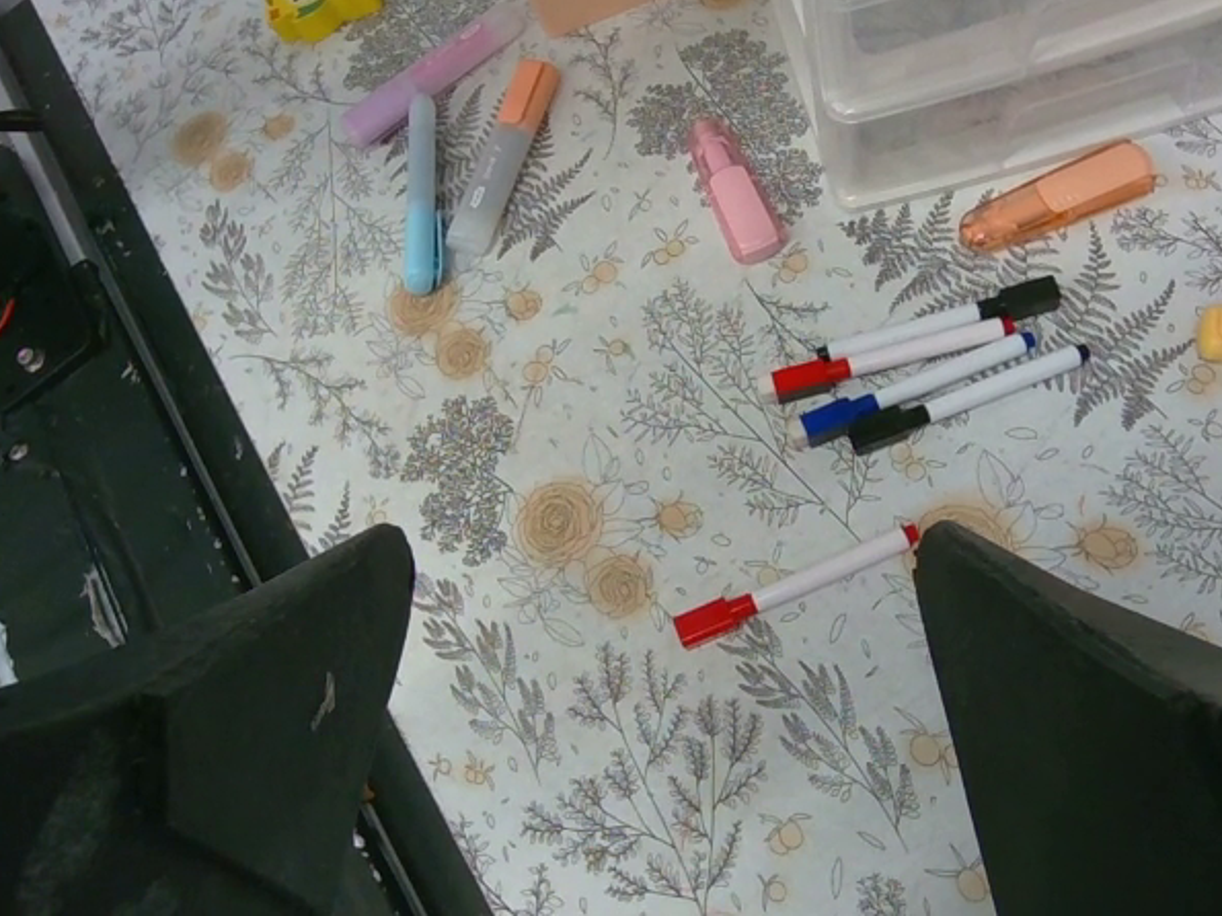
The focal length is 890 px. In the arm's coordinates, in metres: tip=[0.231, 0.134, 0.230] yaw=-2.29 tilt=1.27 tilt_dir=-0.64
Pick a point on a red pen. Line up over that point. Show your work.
Red pen: at (705, 623)
Spot straight below the gripper: (800, 689)
Offset right in the picture ~ -0.036 m
Offset up in the picture ~ 0.026 m
Picture right, in the arm's axes = (cos(yaw), sin(yaw)) = (cos(-2.29), sin(-2.29)) = (-0.659, -0.752)
Picture up, in the arm's axes = (-sin(yaw), cos(yaw)) = (0.752, -0.659)
Move = offset right * picture right + offset up * picture up = -0.036 * (-0.659, -0.752) + 0.026 * (0.752, -0.659) = (0.043, 0.010) m
Goal = tip + move = (0.231, 0.134) + (0.043, 0.010) = (0.274, 0.144) m
Distance to move = sqrt(0.043**2 + 0.010**2) = 0.044 m
Lined up already (within 0.02 m)? 0.044 >= 0.02, so no
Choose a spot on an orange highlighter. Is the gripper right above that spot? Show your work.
Orange highlighter: at (1103, 177)
Spot straight below the gripper: (800, 689)
Offset right in the picture ~ 0.146 m
Offset up in the picture ~ 0.211 m
Picture right, in the arm's axes = (cos(yaw), sin(yaw)) = (cos(-2.29), sin(-2.29)) = (-0.659, -0.752)
Picture up, in the arm's axes = (-sin(yaw), cos(yaw)) = (0.752, -0.659)
Move = offset right * picture right + offset up * picture up = 0.146 * (-0.659, -0.752) + 0.211 * (0.752, -0.659) = (0.062, -0.249) m
Goal = tip + move = (0.231, 0.134) + (0.062, -0.249) = (0.293, -0.115) m
Distance to move = sqrt(0.062**2 + (-0.249)**2) = 0.257 m
Lined up (within 0.02 m)? 0.257 >= 0.02, so no
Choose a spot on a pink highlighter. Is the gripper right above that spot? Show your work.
Pink highlighter: at (746, 216)
Spot straight below the gripper: (800, 689)
Offset right in the picture ~ -0.012 m
Offset up in the picture ~ 0.216 m
Picture right, in the arm's axes = (cos(yaw), sin(yaw)) = (cos(-2.29), sin(-2.29)) = (-0.659, -0.752)
Picture up, in the arm's axes = (-sin(yaw), cos(yaw)) = (0.752, -0.659)
Move = offset right * picture right + offset up * picture up = -0.012 * (-0.659, -0.752) + 0.216 * (0.752, -0.659) = (0.170, -0.133) m
Goal = tip + move = (0.231, 0.134) + (0.170, -0.133) = (0.401, 0.001) m
Distance to move = sqrt(0.170**2 + (-0.133)**2) = 0.216 m
Lined up (within 0.02 m)? 0.216 >= 0.02, so no
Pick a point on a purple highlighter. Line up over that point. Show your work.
Purple highlighter: at (444, 64)
Spot straight below the gripper: (800, 689)
Offset right in the picture ~ -0.178 m
Offset up in the picture ~ 0.343 m
Picture right, in the arm's axes = (cos(yaw), sin(yaw)) = (cos(-2.29), sin(-2.29)) = (-0.659, -0.752)
Picture up, in the arm's axes = (-sin(yaw), cos(yaw)) = (0.752, -0.659)
Move = offset right * picture right + offset up * picture up = -0.178 * (-0.659, -0.752) + 0.343 * (0.752, -0.659) = (0.375, -0.092) m
Goal = tip + move = (0.231, 0.134) + (0.375, -0.092) = (0.606, 0.042) m
Distance to move = sqrt(0.375**2 + (-0.092)**2) = 0.386 m
Lined up already (within 0.02 m)? 0.386 >= 0.02, so no
